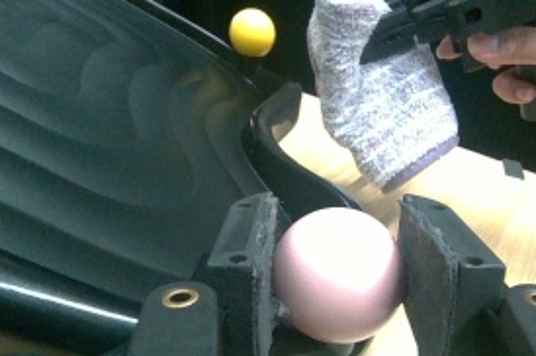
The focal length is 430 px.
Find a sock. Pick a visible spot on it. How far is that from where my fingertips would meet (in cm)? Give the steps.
Where the fingertips would meet: at (333, 245), depth ~ 11.4 cm
Sock: at (386, 100), depth ~ 28.0 cm
Ahead = object depth - fingertip depth = 28.0 - 11.4 = 16.6 cm
Right of the fingertips ~ 4.9 cm
Down from the fingertips ~ -8.5 cm
Distance = sqrt(ahead**2 + right**2 + down**2) = sqrt(16.6**2 + 4.9**2 + (-8.5)**2) = 19.3 cm
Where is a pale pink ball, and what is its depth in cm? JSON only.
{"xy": [337, 284], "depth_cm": 9.4}
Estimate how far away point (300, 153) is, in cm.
45.2
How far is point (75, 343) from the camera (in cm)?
8.9
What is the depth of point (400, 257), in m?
0.10
